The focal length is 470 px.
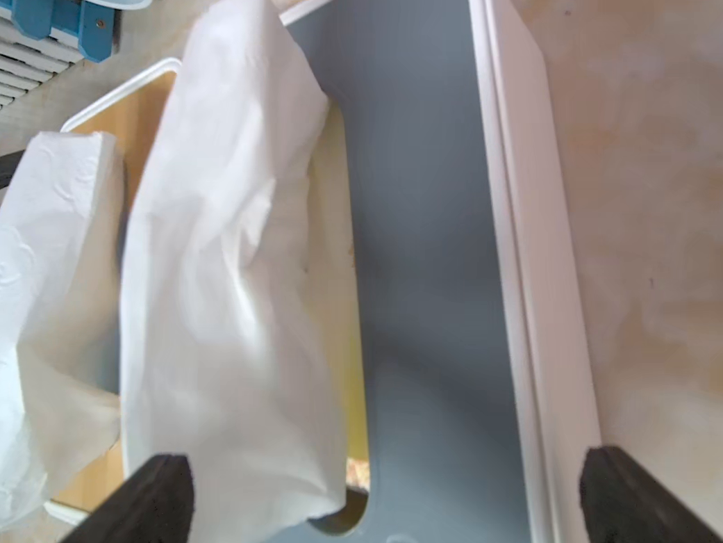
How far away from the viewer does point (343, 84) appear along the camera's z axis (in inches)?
5.22

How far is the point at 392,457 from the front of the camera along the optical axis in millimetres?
121

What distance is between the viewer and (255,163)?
108mm

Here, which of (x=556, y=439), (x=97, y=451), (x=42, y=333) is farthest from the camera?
(x=97, y=451)

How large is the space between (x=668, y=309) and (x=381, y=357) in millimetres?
88

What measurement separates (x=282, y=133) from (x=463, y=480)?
0.087 m

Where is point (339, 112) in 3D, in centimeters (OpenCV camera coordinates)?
(-0.6, -4.4, 13.3)

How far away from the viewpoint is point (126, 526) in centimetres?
7.9

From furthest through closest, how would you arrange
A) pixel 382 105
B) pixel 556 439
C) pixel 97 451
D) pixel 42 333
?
pixel 97 451 > pixel 42 333 > pixel 382 105 > pixel 556 439

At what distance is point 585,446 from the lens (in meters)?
0.125

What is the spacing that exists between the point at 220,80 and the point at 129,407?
0.073 meters

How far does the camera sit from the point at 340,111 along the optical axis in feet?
0.437

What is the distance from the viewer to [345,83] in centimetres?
13.2

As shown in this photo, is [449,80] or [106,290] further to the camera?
[106,290]

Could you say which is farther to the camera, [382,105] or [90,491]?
[90,491]

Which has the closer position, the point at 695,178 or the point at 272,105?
the point at 272,105

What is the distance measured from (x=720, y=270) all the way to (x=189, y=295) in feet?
0.469

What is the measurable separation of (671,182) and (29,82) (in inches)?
19.77

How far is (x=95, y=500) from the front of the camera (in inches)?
7.70

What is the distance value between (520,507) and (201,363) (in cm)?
7.4

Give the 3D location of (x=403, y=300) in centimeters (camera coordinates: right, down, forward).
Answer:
(1.1, 0.6, 12.0)

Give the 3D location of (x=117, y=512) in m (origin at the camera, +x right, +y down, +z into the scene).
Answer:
(-0.039, 0.036, 0.081)

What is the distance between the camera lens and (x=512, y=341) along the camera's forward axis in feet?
0.338
